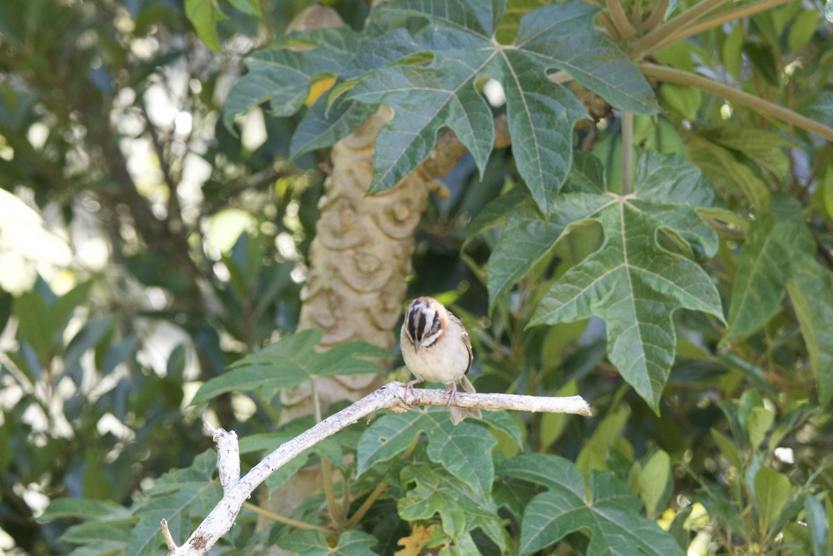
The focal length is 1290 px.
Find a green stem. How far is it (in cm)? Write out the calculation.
Pixel: (326, 467)
Endpoints: (312, 380), (340, 527)
Apparent size = sqrt((340 - 312)**2 + (527 - 380)**2) = 150 px
Actual size ~ 13.2 cm
Depth = focal length * actual size / apparent size = 1290 * 13.2 / 150 = 113.5 cm
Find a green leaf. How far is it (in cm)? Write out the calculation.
Pixel: (641, 268)
Endpoints: (618, 368), (668, 156)
Apparent size = sqrt((668 - 618)**2 + (368 - 156)**2) = 218 px
Actual size ~ 19.5 cm
Depth = focal length * actual size / apparent size = 1290 * 19.5 / 218 = 115.4 cm
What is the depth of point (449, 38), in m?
1.233
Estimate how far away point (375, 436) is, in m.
1.099
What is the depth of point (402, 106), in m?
1.165
